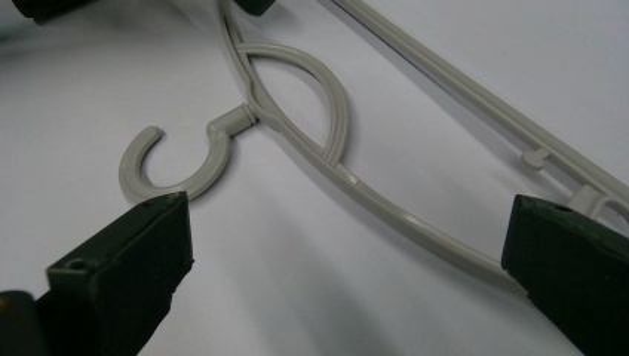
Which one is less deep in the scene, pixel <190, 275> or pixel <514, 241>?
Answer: Pixel <514, 241>.
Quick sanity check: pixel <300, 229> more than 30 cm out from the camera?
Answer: No.
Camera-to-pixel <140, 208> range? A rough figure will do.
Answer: Approx. 8 cm.
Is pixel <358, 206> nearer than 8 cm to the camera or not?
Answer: No.
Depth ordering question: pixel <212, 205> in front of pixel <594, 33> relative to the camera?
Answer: Yes.
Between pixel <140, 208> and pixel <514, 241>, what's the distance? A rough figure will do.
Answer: Approx. 10 cm.
